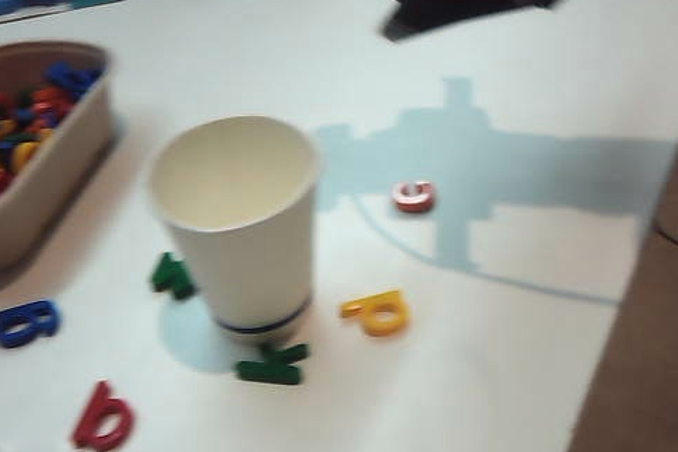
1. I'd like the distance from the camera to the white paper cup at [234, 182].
29.7 centimeters
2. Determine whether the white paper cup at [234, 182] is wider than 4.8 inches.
No
